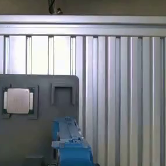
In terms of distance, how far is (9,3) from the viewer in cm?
121.7

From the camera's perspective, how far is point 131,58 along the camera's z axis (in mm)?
421

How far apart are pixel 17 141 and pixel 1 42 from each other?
175 mm

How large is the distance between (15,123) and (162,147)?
0.859 ft

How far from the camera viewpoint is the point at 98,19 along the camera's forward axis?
0.413m

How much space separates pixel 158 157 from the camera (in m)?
0.423

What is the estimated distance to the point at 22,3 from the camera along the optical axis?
1.227 meters

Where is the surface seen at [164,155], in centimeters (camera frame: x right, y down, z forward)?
(14.3, 12.9, 42.4)

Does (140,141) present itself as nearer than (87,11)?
Yes

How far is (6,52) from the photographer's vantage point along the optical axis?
0.393 meters

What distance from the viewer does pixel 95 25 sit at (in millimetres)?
416

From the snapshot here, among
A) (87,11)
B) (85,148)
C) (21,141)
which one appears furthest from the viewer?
(87,11)

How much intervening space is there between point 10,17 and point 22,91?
0.135 metres

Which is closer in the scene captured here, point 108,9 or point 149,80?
point 149,80

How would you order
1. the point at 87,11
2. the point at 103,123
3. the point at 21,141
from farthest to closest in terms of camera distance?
the point at 87,11 → the point at 103,123 → the point at 21,141

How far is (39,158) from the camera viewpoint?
0.372m

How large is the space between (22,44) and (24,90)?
0.276 ft

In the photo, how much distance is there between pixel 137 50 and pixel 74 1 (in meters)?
0.914

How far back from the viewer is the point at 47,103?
391 millimetres

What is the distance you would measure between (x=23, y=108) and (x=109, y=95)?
15.2 cm

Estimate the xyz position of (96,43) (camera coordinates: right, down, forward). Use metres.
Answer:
(0.023, -0.071, 0.414)

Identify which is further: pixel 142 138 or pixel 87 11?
pixel 87 11

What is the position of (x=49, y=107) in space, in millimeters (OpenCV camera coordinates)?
(-58, 42, 392)
